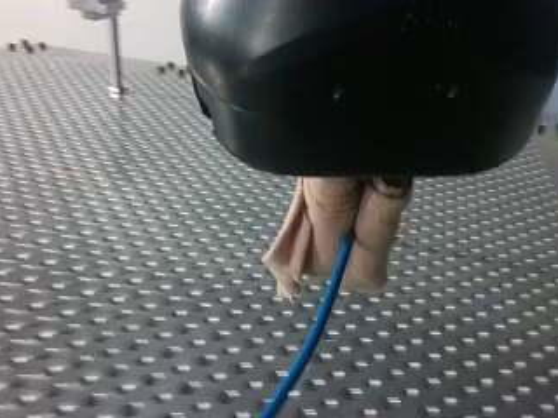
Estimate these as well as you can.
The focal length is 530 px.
Depth-wise, the spot at [9, 148] exceeds the tabletop at [72, 216] by 0.099 meters.
The range from the camera to the spot at [218, 199] is 0.452 meters.
The distance from the tabletop at [72, 216] to the spot at [89, 74] is 0.390 meters.
The spot at [89, 74] is at a depth of 0.741 meters.
In camera coordinates, the spot at [142, 103] has a depth of 0.655 meters.
Out of the spot at [503, 227] and the spot at [422, 276], the one further from the camera is the spot at [503, 227].
